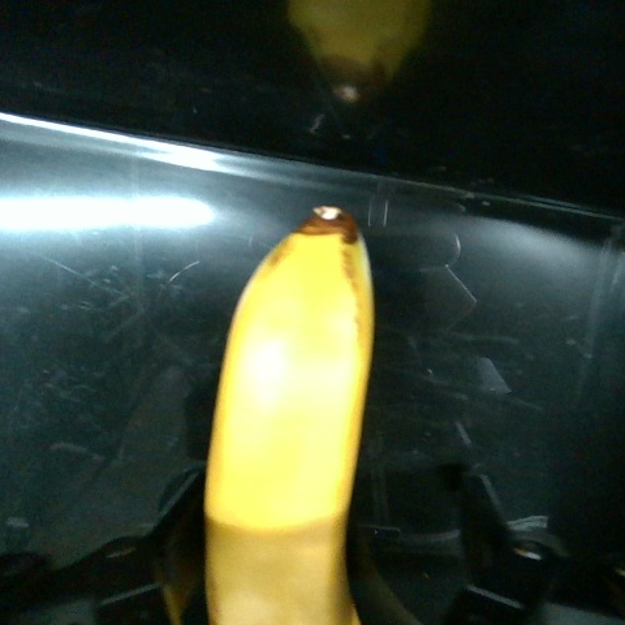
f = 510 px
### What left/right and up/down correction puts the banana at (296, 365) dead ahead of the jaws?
left 0.5cm and up 5.7cm

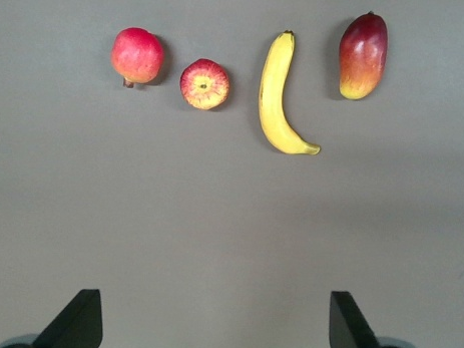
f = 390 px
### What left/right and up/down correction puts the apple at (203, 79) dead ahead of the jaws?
left 4.2cm and up 14.9cm

